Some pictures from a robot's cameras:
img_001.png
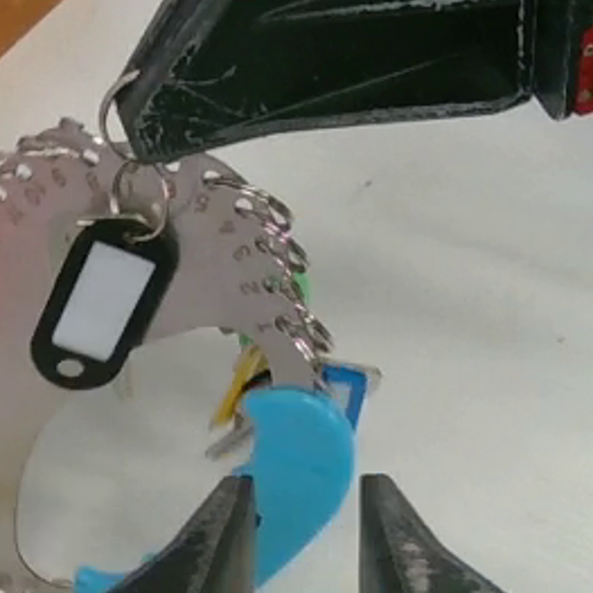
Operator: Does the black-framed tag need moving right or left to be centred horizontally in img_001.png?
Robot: right
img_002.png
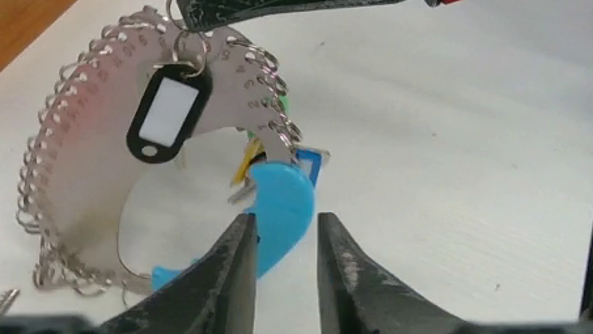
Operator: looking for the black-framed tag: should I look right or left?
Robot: left
